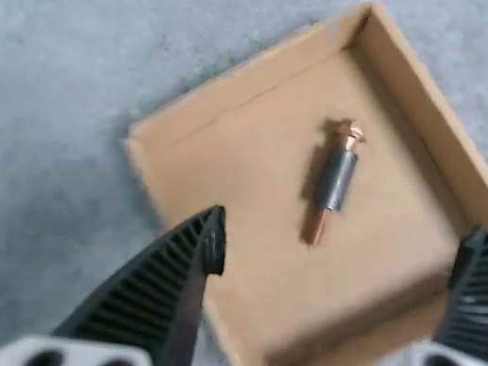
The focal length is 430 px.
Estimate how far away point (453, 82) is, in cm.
25.7
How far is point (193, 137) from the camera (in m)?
0.269
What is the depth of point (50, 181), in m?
0.279
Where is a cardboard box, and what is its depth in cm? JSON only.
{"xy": [237, 145], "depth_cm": 26.5}
